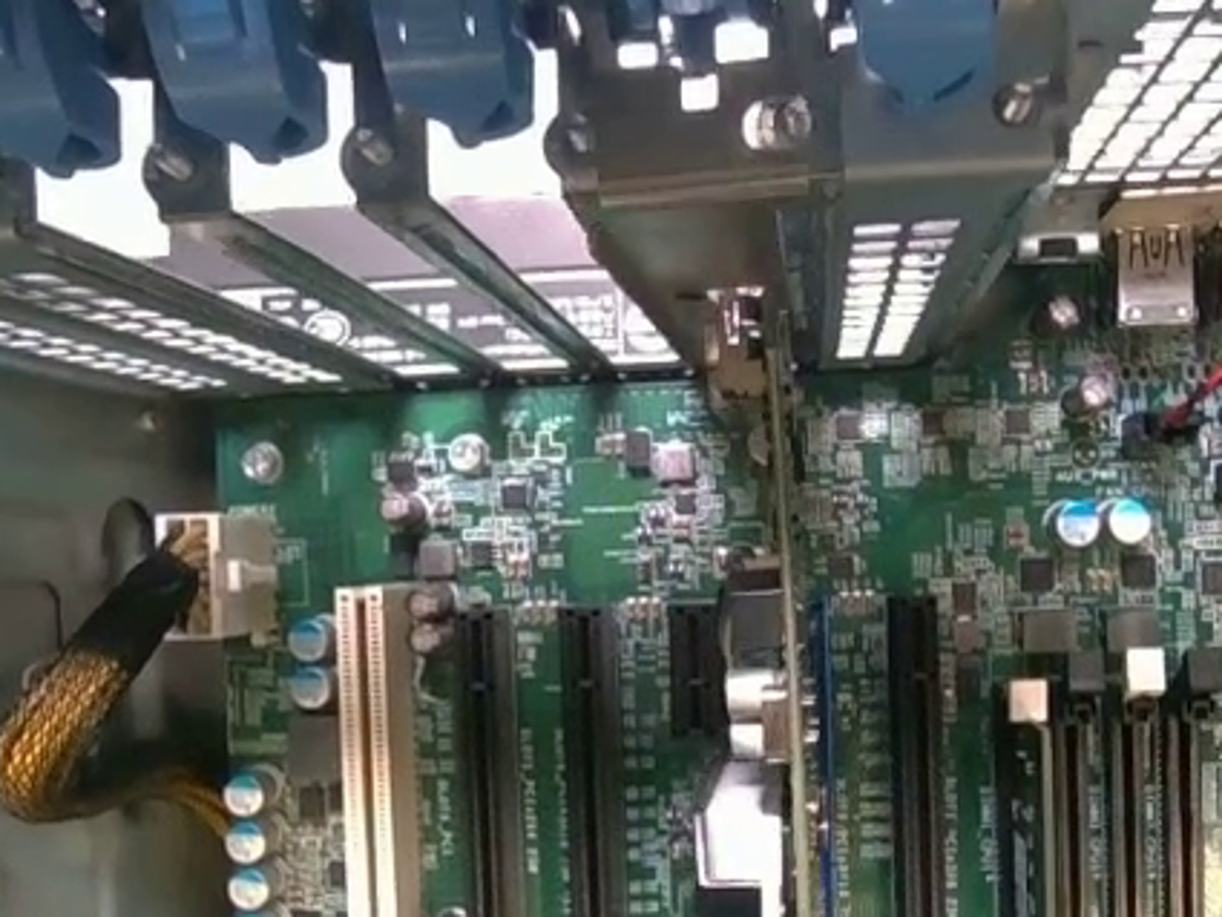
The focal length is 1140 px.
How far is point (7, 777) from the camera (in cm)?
15.8
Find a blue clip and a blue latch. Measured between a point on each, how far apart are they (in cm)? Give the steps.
Blue clip: at (240, 67), depth ≈ 9.7 cm
Blue latch: at (10, 44), depth ≈ 9.6 cm
Offset across the image ≈ 2.0 cm
Depth offset = 9.7 - 9.6 = 0.1 cm
Distance = √(offset across the image² + depth offset²) = √(2.0² + 0.1²) = 2.0 cm
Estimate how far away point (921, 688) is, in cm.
20.6
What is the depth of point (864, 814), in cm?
21.6
